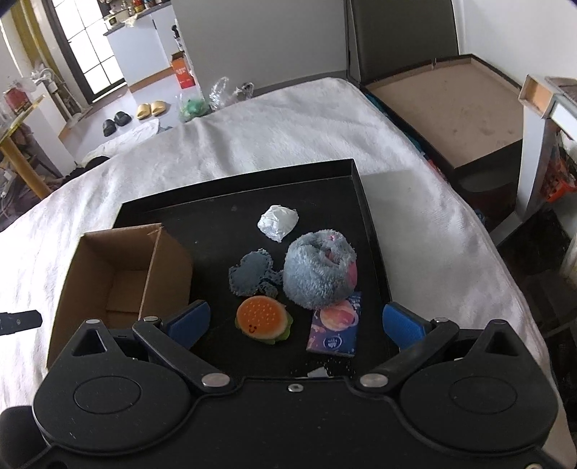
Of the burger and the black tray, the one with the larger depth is the black tray.
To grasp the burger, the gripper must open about 6 cm.
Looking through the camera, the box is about 32 cm away.
